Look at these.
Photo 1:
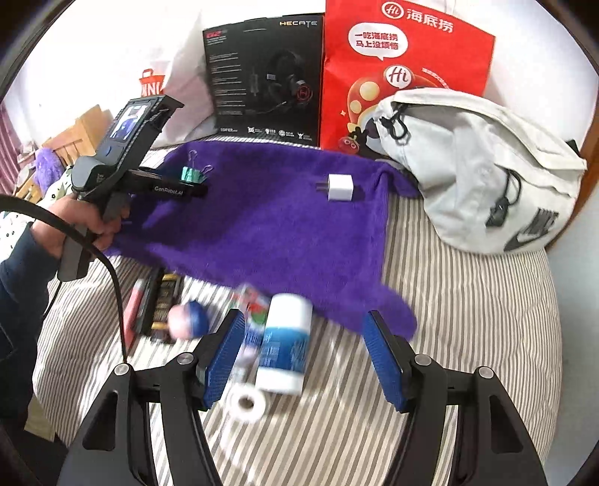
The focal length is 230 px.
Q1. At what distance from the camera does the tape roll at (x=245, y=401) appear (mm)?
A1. Approx. 138 mm

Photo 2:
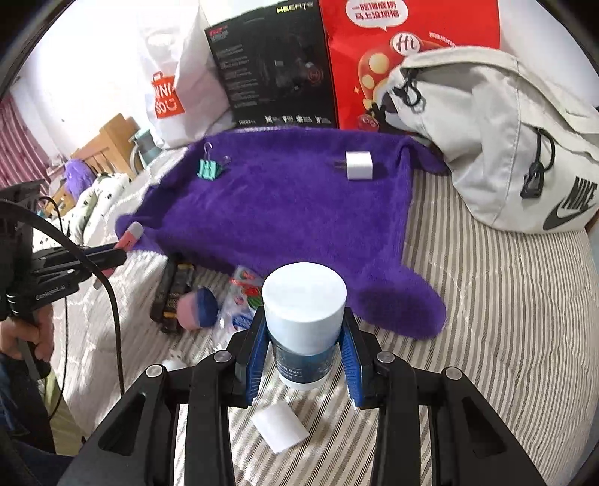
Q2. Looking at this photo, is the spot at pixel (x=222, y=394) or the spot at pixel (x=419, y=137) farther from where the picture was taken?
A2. The spot at pixel (x=419, y=137)

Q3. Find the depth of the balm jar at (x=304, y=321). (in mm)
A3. Approx. 86 mm

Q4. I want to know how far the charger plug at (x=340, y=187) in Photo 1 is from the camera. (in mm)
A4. Approx. 263 mm

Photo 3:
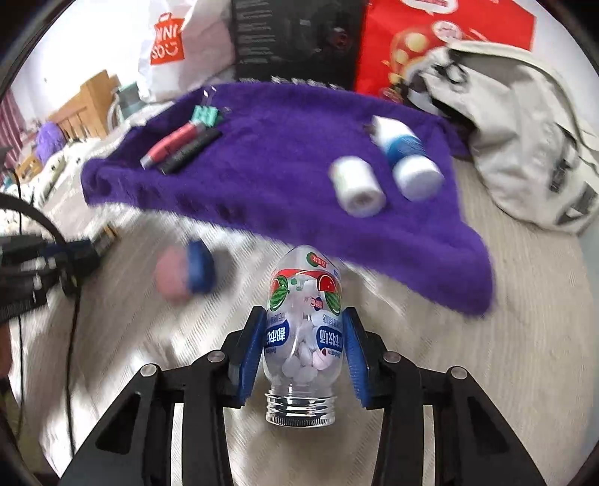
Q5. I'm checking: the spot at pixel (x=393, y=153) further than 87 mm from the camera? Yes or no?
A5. Yes

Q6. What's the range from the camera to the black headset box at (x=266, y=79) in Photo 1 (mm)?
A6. Approx. 285 mm

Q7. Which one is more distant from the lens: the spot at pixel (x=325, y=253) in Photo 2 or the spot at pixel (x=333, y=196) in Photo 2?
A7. The spot at pixel (x=333, y=196) in Photo 2

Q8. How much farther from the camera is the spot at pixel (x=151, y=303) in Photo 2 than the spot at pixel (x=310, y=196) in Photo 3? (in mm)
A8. 46 mm

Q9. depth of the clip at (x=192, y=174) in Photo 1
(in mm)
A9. Approx. 296 mm

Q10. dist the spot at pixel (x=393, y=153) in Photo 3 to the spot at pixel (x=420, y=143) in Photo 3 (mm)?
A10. Approx. 27 mm

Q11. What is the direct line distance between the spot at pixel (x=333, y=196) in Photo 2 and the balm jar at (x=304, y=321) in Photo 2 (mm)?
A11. Approx. 183 mm

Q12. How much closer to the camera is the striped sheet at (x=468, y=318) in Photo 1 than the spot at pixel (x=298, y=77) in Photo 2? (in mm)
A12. 82 mm

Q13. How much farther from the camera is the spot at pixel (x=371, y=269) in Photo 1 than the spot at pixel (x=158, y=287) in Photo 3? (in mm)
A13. 76 mm

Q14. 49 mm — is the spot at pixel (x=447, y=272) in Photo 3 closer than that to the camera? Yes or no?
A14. No

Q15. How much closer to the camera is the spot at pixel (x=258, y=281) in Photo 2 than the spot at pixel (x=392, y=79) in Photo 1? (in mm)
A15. 45 mm

